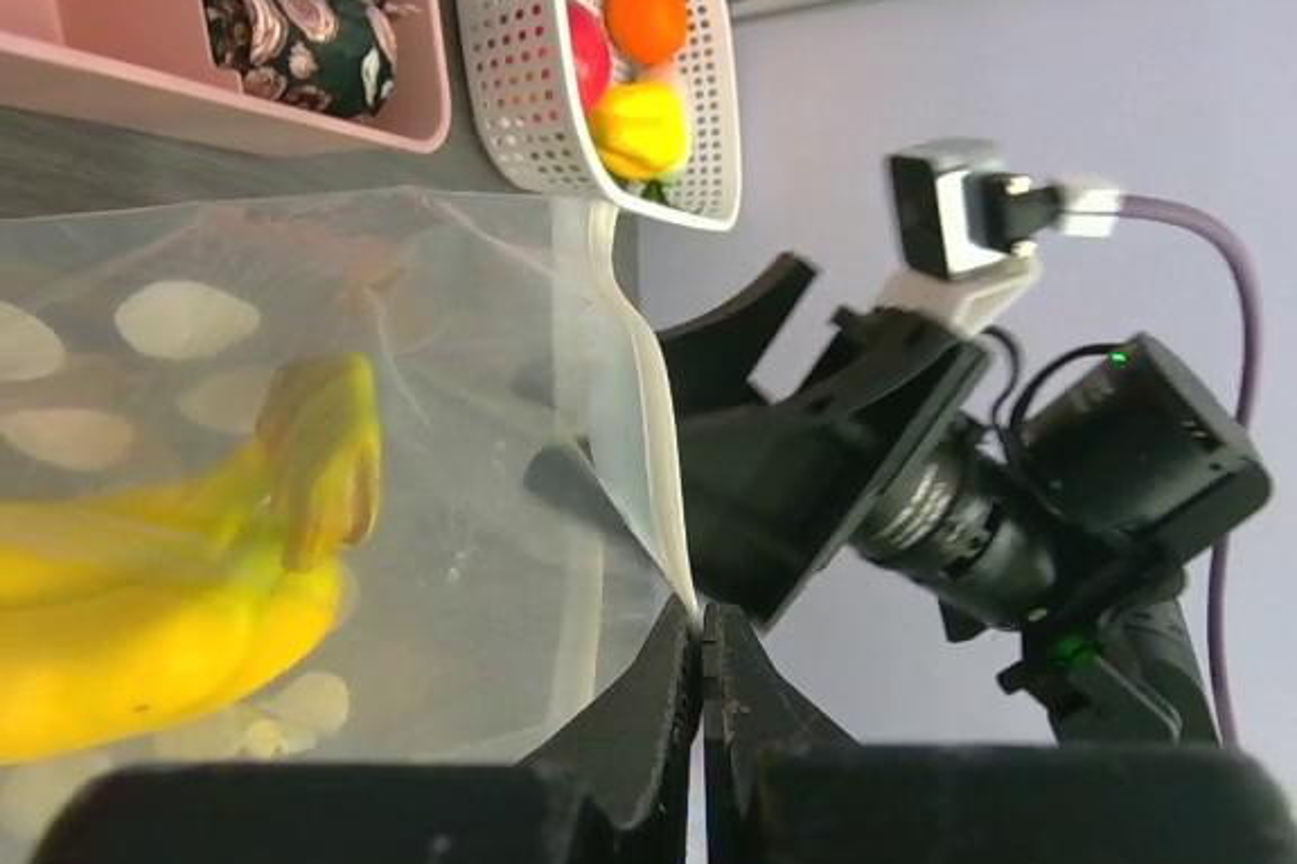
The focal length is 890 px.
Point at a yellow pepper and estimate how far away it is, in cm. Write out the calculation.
Pixel: (639, 118)
Endpoints: (630, 85), (649, 178)
Size in pixels = √((649 - 630)² + (178 - 85)²) = 95 px
Real size ≈ 7.0 cm
Distance from the camera = focal length · real size / size in pixels = 890 · 7.0 / 95 = 65.6 cm
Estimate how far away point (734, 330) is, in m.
0.335
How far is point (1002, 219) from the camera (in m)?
0.272
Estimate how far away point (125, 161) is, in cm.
34.0
